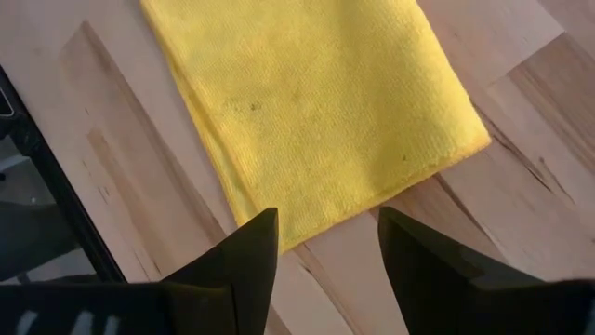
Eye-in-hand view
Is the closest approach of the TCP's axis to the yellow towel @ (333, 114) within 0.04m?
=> Yes
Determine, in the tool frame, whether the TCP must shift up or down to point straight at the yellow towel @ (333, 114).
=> Up.
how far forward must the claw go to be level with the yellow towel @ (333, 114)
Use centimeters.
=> 8.2cm forward.
